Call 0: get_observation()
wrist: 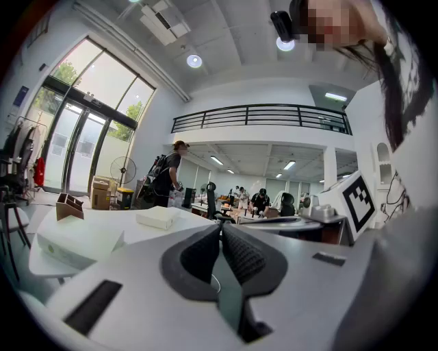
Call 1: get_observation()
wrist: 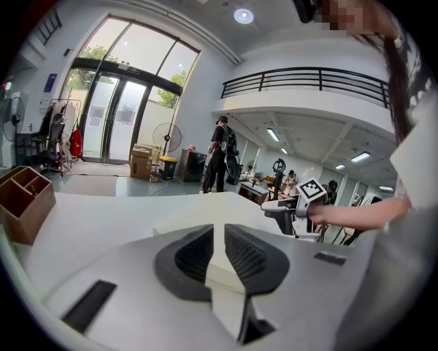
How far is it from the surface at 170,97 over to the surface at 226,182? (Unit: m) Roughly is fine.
3.8
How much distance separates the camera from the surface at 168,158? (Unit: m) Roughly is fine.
2.5
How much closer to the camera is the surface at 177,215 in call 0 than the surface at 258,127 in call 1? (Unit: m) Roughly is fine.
3.2
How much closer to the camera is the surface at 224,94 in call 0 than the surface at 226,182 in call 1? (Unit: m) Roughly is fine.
1.2
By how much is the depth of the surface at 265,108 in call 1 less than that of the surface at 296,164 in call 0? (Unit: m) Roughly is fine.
1.7
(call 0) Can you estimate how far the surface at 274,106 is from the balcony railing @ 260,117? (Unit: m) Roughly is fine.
0.6
